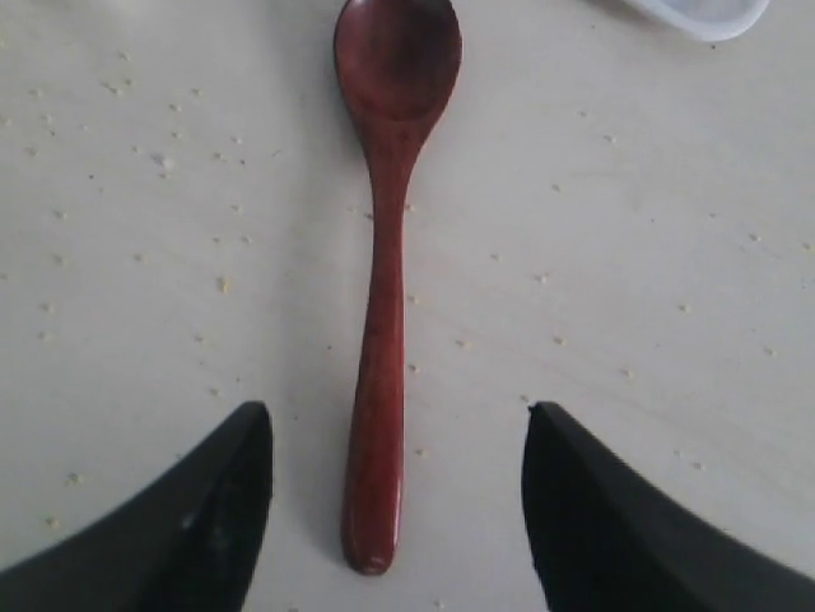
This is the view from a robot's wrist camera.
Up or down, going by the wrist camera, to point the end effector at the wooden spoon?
Up
